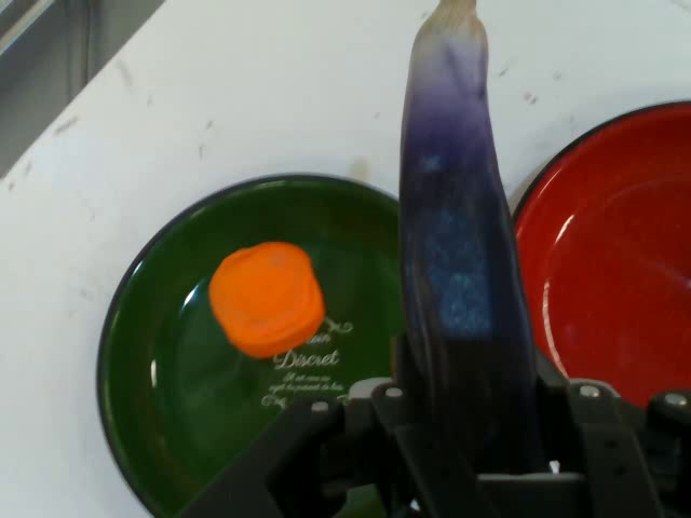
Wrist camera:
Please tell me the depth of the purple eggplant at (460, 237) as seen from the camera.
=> 15.8 centimetres
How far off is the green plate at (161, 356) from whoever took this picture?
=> 40.1 centimetres
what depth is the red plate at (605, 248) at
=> 39.5 centimetres
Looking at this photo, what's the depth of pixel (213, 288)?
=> 36.1 centimetres
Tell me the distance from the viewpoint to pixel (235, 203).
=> 40.0 centimetres
